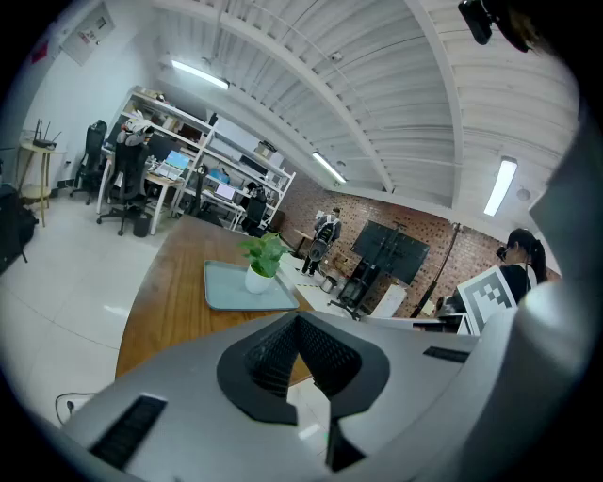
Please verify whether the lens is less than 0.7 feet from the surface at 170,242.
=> no
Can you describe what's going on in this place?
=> This looks like a bright workshop or office with a white ribbed ceiling, a brick wall and desks with computers and black chairs. In front of the gripper, a potted green plant sits on a tray on a wooden table. A couple of people are visible further back and off to the right.
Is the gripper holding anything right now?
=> No, there is nothing between its black fingers.
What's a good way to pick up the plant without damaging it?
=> Grip it gently by the pot rather than the leaves, and keep it upright.
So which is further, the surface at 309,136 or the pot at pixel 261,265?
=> the surface at 309,136
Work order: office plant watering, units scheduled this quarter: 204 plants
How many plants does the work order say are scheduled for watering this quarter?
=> 204 plants
